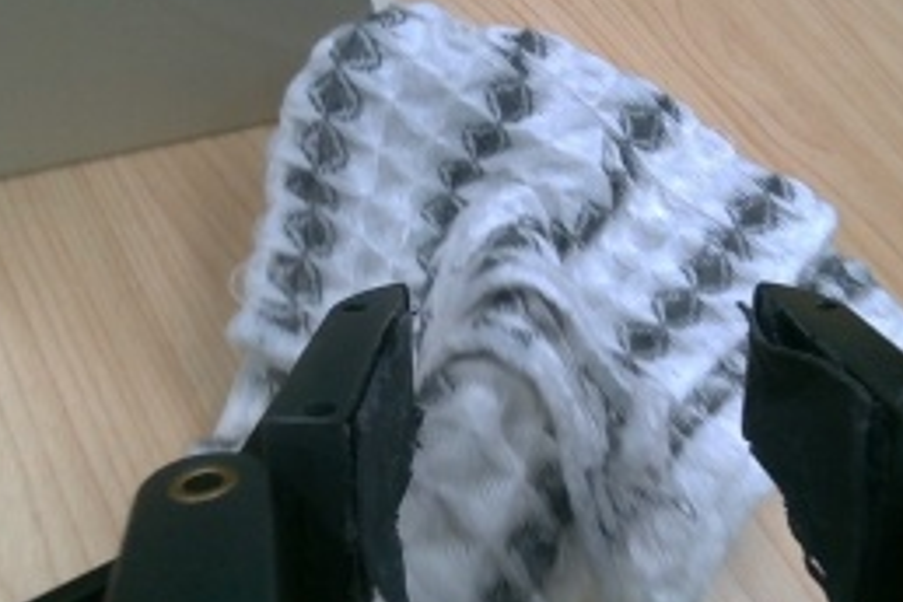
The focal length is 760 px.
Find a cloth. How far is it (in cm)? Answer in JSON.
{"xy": [498, 176], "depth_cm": 16.0}
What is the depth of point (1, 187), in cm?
16.7
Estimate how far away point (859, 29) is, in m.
0.274
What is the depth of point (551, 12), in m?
0.238
